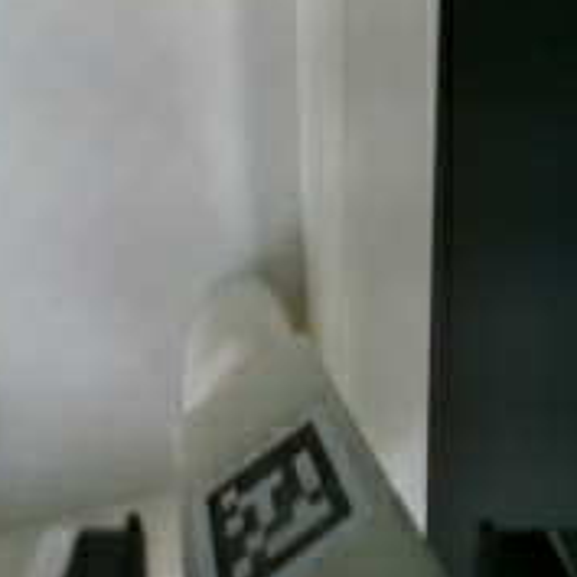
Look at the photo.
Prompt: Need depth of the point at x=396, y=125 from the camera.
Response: Roughly 11.8 cm.

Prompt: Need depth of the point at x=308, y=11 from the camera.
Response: Roughly 12.7 cm.

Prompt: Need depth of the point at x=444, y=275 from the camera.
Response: Roughly 15.7 cm.

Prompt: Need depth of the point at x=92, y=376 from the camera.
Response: Roughly 14.4 cm.

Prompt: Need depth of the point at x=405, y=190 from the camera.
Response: Roughly 12.1 cm.

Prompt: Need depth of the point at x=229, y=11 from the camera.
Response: Roughly 13.2 cm.

